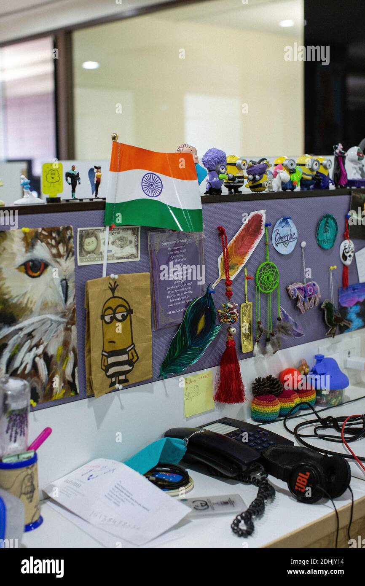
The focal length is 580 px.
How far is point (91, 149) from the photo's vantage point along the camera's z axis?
12.8 ft

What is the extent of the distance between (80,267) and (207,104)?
2719 mm

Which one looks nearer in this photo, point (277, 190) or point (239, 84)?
point (277, 190)

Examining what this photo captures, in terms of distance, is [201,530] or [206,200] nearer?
[201,530]

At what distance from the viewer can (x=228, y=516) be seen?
0.82 metres

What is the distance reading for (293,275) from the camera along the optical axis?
1.27 meters

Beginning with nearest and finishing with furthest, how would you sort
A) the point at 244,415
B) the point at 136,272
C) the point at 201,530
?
1. the point at 201,530
2. the point at 136,272
3. the point at 244,415

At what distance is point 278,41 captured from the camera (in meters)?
3.20

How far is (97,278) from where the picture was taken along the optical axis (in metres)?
0.92

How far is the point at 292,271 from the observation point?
127 cm

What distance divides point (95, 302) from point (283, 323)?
1.57 feet

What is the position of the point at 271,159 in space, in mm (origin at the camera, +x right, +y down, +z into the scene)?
(218, -329, 1435)

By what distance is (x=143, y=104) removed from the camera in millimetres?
3613

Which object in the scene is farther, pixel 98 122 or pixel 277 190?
pixel 98 122

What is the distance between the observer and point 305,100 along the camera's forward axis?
249cm

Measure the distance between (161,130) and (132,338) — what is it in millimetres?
2810

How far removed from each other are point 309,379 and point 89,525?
0.63 meters

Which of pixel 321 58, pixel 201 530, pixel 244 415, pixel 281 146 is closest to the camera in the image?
pixel 201 530

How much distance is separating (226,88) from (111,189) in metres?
2.64

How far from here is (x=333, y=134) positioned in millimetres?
2436

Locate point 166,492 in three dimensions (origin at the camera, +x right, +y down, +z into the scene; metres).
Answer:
(-0.02, 0.30, 0.87)

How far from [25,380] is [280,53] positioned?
2863mm

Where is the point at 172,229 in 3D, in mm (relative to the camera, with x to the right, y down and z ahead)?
(-17, -109, 1001)
